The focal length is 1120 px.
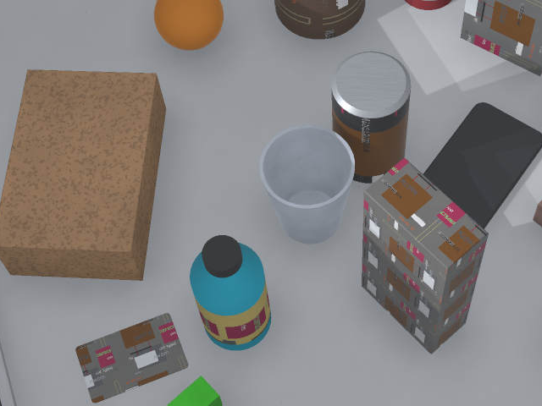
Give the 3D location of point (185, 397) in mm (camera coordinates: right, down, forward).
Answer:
(-70, 158, 913)

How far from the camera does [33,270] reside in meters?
0.988

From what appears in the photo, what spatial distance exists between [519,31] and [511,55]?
40 mm

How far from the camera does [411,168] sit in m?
0.824

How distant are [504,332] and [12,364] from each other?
0.420m

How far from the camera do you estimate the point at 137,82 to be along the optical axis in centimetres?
101.3

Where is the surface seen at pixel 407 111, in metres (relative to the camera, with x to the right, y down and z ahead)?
(0.116, -0.078, 0.948)

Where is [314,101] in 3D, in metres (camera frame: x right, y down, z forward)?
(0.041, -0.096, 1.066)

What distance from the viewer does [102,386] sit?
0.949 m

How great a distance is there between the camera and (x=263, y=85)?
107.9 centimetres

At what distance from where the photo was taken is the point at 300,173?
0.997 metres

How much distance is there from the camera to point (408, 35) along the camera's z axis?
1.094 metres

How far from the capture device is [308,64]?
108.6 cm

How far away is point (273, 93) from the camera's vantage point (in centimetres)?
107.3

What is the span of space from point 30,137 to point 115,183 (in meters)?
0.093

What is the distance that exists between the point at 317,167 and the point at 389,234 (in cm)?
17.2
